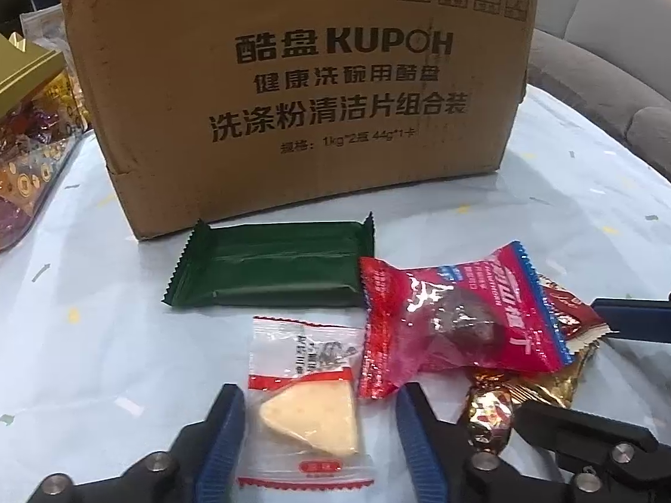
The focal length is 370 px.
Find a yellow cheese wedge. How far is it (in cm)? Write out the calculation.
Pixel: (312, 411)
Opposite edges: (263, 421), (355, 417)
Size in the image = sqrt((355 - 263)**2 + (421 - 417)**2) = 92 px
Real size ~ 2.9 cm
Depth = focal length * real size / size in the image = 370 * 2.9 / 92 = 11.7 cm
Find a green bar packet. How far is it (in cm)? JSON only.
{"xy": [292, 263], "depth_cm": 15.7}
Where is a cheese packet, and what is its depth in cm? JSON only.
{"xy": [302, 438], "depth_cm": 10.9}
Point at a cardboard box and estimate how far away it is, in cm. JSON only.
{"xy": [259, 61], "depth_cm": 12.7}
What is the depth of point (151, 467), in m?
0.072
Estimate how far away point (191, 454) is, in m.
0.081
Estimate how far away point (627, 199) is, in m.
0.210
